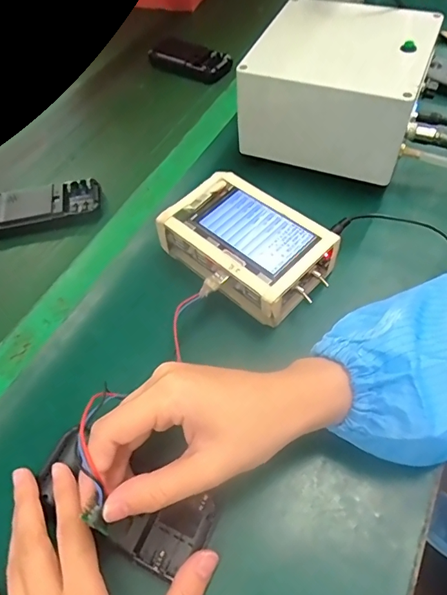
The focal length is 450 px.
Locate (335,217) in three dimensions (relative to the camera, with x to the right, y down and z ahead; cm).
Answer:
(11.3, -8.1, 45.0)

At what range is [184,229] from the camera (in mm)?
384

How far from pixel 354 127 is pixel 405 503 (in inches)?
12.02

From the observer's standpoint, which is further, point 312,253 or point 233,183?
point 233,183

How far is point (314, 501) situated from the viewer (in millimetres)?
298

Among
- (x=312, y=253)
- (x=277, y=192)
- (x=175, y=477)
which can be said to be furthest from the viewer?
(x=277, y=192)

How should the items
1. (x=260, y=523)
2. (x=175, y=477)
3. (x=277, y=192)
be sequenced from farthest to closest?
(x=277, y=192) > (x=260, y=523) > (x=175, y=477)

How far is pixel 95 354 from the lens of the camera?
379mm

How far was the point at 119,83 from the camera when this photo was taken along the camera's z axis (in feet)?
2.109

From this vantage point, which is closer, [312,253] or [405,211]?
[312,253]

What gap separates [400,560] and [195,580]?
126 millimetres

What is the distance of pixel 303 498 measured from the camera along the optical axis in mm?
300

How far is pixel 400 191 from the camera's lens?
18.03 inches

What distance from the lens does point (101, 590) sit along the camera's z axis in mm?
248

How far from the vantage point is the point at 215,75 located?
0.588 metres

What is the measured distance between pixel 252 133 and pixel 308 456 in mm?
306

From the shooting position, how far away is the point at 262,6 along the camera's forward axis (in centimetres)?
74.6

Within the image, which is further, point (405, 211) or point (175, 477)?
point (405, 211)

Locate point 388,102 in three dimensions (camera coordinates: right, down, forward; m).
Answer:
(0.136, -0.161, 0.367)

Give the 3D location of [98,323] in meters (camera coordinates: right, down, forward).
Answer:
(-0.110, 0.023, 0.390)

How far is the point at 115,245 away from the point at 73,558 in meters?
0.268

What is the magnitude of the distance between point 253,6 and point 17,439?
0.773 m

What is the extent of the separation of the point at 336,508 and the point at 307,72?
0.451 meters
